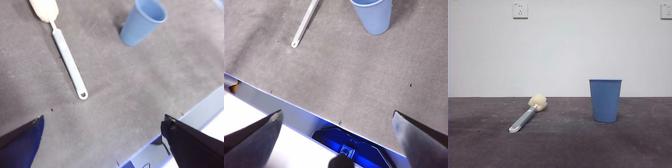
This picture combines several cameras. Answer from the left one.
<question>Find the gripper-frame vertical offset from the pointing axis to the cup near (141, 21). A rough figure will do.</question>
<answer>7cm up</answer>
<question>what sideways move puts the gripper in line with the cup near (141, 21)? A rough figure will do.</question>
<answer>9cm to the right</answer>
<question>gripper pushed 19cm where it points... still short of the cup near (141, 21)? Write 1 for yes and 0 for no.</question>
<answer>1</answer>
<question>The gripper must shift which way to line up with the brush near (65, 56), left or right?</question>
<answer>left</answer>
<question>In the direction the gripper is pointing, how far off is the brush near (65, 56)? A rough figure will do.</question>
<answer>27cm</answer>
